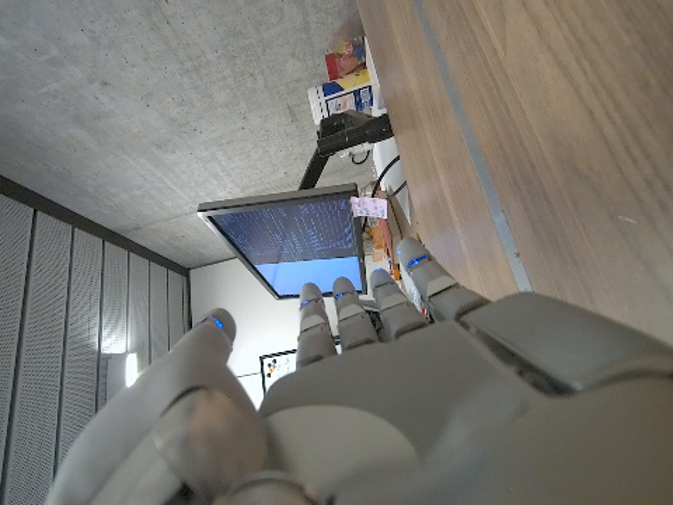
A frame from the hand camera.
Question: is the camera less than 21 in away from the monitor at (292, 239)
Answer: No

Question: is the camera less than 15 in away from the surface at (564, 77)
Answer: Yes

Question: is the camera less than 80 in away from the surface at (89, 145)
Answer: Yes

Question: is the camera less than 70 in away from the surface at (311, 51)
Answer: Yes

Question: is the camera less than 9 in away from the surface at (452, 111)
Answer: No

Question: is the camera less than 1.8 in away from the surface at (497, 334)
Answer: No

